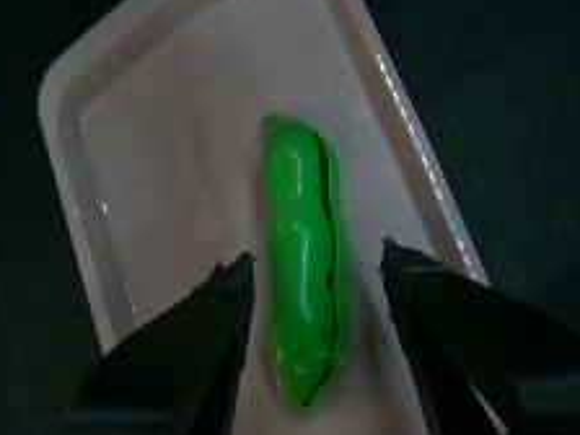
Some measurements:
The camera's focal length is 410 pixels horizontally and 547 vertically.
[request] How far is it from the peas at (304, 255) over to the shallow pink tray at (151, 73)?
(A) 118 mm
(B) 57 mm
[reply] (A)
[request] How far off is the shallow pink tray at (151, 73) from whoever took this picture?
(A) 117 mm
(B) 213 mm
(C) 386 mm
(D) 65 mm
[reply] (B)
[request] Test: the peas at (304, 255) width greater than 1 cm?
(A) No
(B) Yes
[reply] (B)
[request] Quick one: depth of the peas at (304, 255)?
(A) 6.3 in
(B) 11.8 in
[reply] (A)
